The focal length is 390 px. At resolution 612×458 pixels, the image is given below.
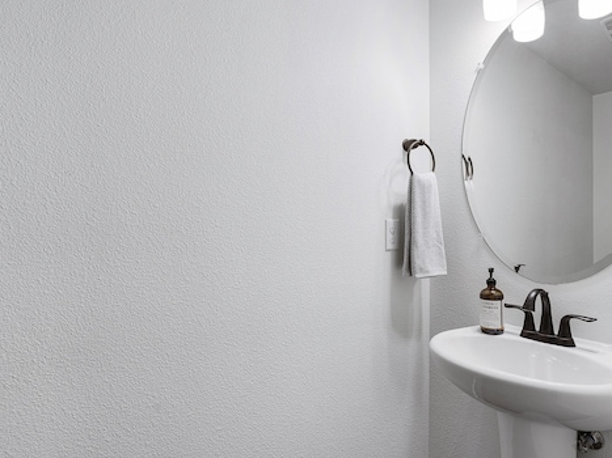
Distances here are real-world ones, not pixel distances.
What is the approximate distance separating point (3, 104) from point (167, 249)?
0.45m

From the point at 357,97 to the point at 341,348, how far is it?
0.92m

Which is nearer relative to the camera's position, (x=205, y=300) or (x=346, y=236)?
(x=205, y=300)

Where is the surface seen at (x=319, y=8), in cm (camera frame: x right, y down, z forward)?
(5, -75, 132)

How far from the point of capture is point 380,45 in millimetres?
1502

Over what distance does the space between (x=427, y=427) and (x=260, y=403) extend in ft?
2.83

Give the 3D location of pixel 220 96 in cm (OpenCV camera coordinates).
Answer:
(-24, -38, 113)

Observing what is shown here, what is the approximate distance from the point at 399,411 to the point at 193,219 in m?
1.12

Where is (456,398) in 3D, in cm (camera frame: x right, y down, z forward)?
(61, 68, 153)

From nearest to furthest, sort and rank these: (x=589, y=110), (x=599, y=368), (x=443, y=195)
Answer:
1. (x=599, y=368)
2. (x=589, y=110)
3. (x=443, y=195)

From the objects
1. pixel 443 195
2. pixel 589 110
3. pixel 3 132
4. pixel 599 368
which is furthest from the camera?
pixel 443 195

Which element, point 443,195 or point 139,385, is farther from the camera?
point 443,195

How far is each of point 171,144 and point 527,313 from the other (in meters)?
1.21

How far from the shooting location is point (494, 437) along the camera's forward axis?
1.40 metres

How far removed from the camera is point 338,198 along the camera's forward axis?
1376mm

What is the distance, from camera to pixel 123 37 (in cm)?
99

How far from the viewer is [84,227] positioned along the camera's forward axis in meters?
0.94

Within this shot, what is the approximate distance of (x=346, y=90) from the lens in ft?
4.59

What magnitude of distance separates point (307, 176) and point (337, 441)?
930 millimetres

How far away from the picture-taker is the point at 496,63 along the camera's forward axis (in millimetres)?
1415

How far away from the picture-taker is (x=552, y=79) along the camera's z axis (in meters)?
1.29

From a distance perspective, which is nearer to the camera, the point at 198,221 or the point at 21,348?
the point at 21,348

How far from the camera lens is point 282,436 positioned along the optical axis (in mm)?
1244
